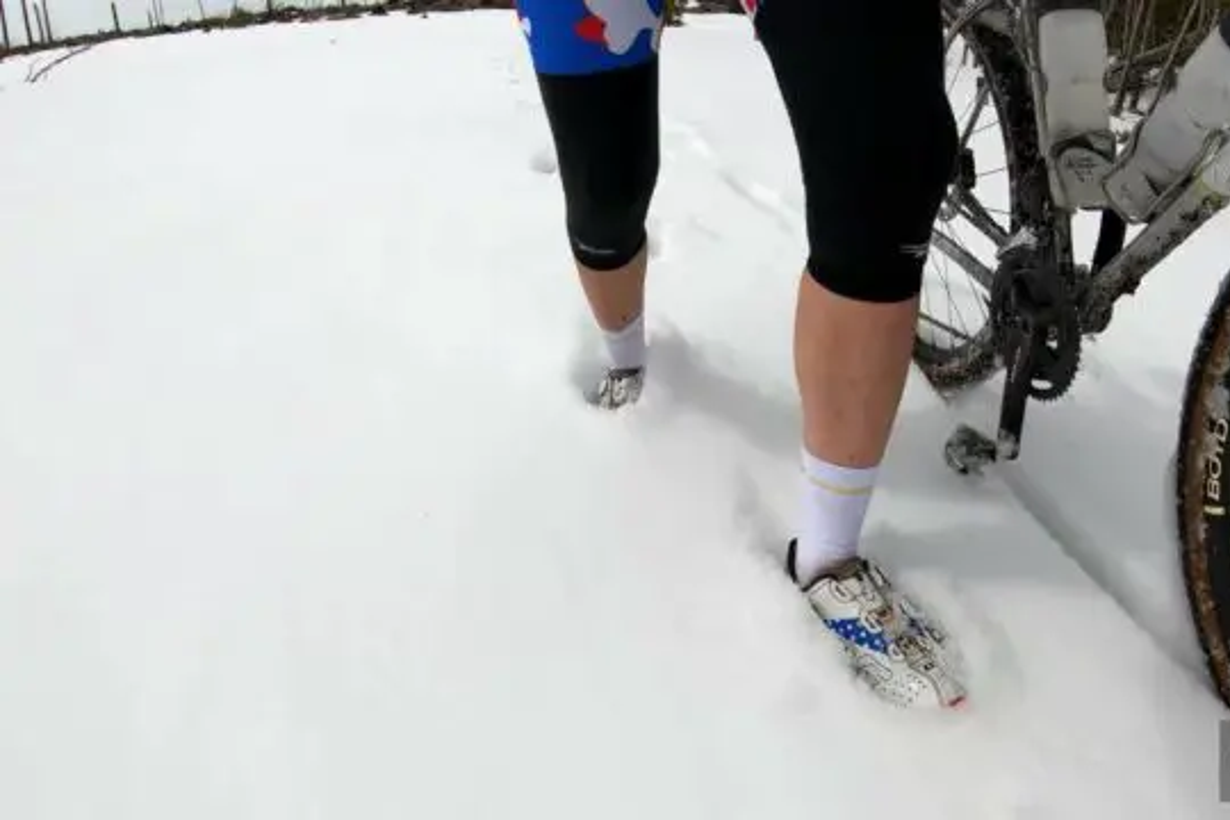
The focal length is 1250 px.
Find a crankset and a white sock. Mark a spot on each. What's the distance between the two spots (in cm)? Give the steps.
Crankset: at (1026, 347), depth ≈ 137.7 cm
White sock: at (830, 513), depth ≈ 125.7 cm
Offset across the image ≈ 28.4 cm
Depth offset = 137.7 − 125.7 = 12.0 cm
Total distance = √(offset across the image² + depth offset²) = √(28.4² + 12.0²) = 30.8 cm
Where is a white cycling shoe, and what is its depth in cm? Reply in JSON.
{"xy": [884, 634], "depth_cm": 124.7}
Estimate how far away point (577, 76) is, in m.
1.312
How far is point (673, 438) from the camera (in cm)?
155.7
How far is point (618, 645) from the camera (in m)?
1.284
